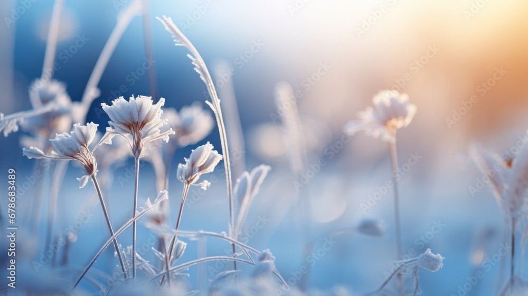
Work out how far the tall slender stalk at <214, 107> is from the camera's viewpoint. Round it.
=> 0.21 m
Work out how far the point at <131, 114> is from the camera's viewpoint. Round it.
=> 0.21 m
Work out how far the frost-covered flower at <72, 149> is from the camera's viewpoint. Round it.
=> 0.21 m
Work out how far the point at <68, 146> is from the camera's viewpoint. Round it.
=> 0.20 m
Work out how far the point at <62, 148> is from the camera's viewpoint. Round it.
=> 0.20 m
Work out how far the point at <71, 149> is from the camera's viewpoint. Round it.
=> 0.21 m
